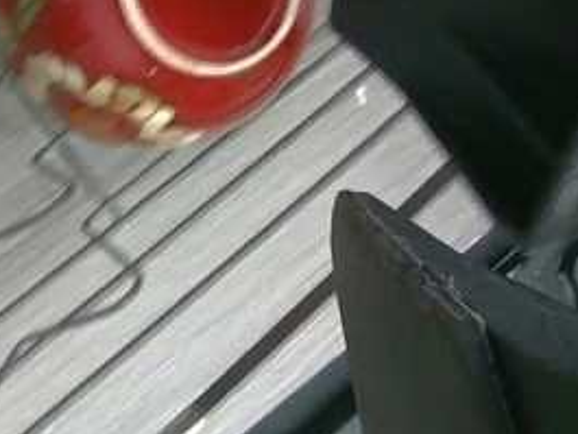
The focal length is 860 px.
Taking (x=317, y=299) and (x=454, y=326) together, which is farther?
(x=317, y=299)

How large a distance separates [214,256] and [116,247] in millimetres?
44

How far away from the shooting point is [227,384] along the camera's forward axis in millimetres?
381

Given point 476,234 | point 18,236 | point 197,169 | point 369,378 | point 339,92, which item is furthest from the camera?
point 476,234

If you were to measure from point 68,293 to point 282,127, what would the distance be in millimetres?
114

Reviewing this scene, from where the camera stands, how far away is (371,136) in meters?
0.39

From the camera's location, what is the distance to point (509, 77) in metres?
0.18

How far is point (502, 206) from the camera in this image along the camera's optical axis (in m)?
0.18

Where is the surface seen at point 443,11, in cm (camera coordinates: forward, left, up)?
(18.3, -3.3, 4.4)

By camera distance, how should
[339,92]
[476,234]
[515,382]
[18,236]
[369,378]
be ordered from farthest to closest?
1. [476,234]
2. [339,92]
3. [18,236]
4. [369,378]
5. [515,382]

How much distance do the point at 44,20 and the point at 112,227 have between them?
0.357ft

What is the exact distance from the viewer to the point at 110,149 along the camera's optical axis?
1.101 ft

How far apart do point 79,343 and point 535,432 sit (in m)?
0.29

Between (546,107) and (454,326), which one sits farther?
(546,107)

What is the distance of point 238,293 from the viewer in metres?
0.38

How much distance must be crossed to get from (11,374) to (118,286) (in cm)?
5.3

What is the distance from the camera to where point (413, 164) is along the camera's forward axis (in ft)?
1.34

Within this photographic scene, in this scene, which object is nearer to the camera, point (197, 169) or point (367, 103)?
point (197, 169)

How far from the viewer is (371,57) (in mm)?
208

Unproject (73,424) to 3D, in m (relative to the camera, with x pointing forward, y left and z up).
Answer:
(0.350, 0.087, -0.083)

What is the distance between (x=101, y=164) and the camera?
33.5cm

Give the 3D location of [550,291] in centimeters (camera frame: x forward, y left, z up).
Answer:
(46.2, -13.1, -3.6)
